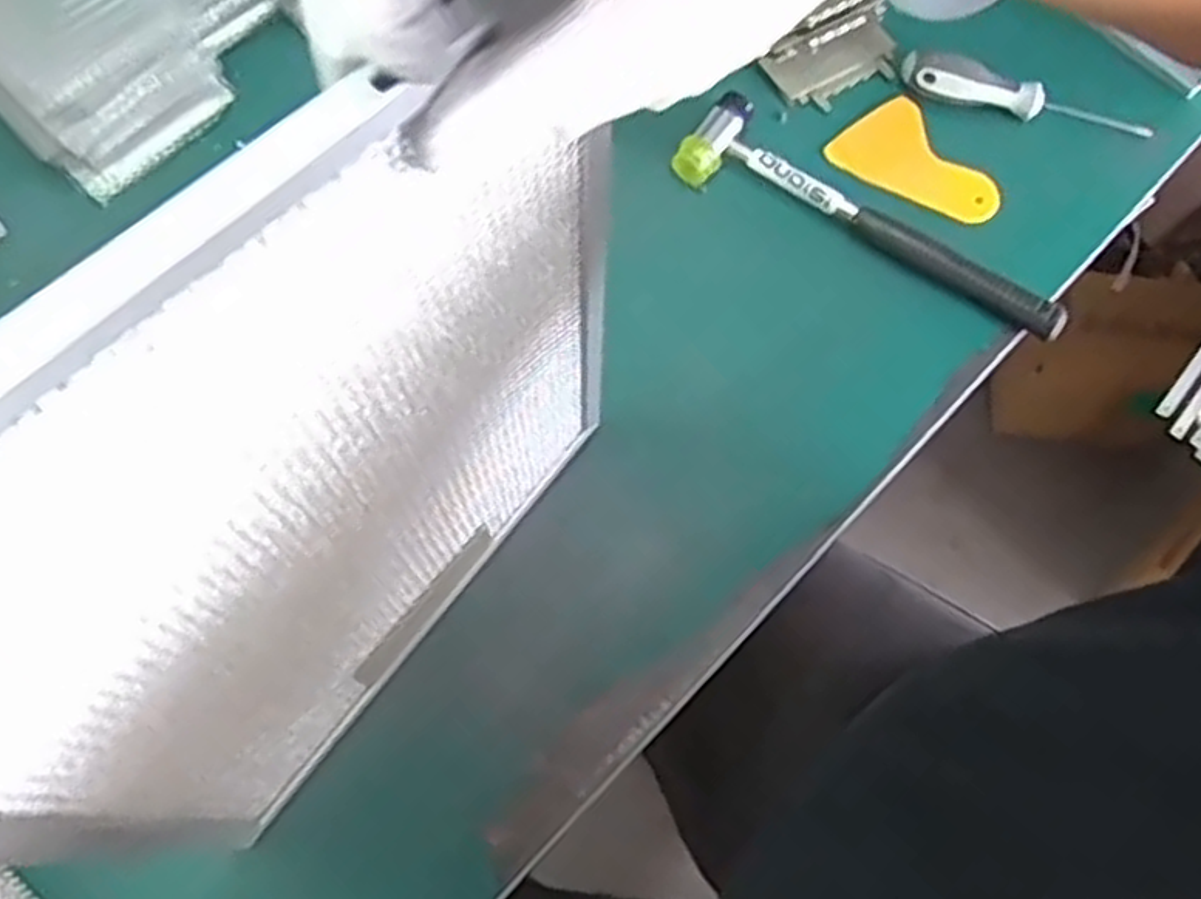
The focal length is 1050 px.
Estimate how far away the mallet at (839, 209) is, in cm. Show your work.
Edge pixels: (706, 113), (1051, 340)
Actual span across the line of sight ≈ 24.1 cm
Span in the image = √((1051 - 706)² + (340 - 113)²) = 413 px
Depth = focal length × actual span / span in the image = 1050 × 24.1 / 413 = 61.3 cm
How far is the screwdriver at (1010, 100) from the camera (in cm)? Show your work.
Edge pixels: (898, 73), (1151, 128)
Actual span across the line of sight ≈ 16.3 cm
Span in the image = √((1151 - 898)² + (128 - 73)²) = 259 px
Depth = focal length × actual span / span in the image = 1050 × 16.3 / 259 = 66.1 cm
